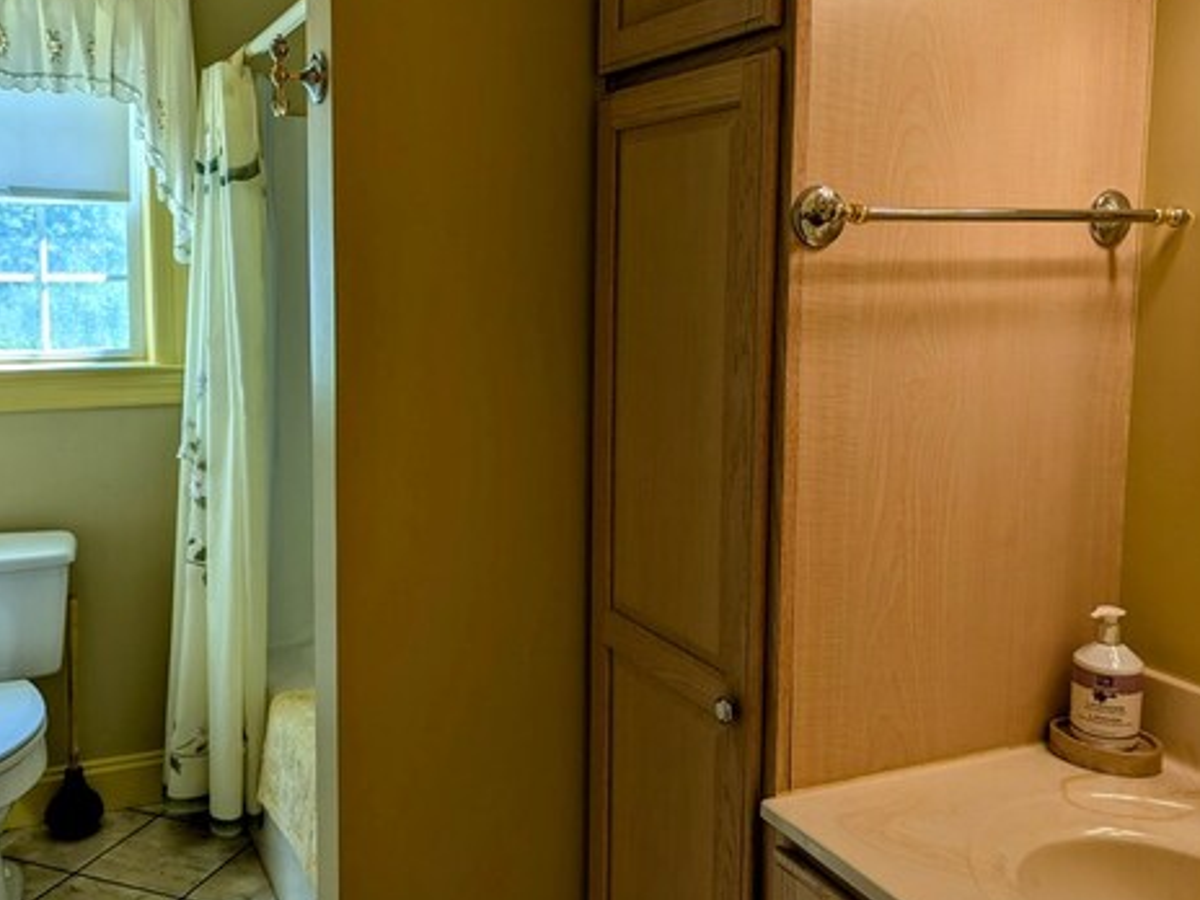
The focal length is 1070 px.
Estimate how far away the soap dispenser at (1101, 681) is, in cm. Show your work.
Edges: (1112, 605), (1103, 742)
True span ≈ 16.2 cm
Apparent span = √((1112 - 1103)² + (742 - 605)²) = 137 px
Depth = focal length × true span / apparent span = 1070 × 16.2 / 137 = 126.5 cm
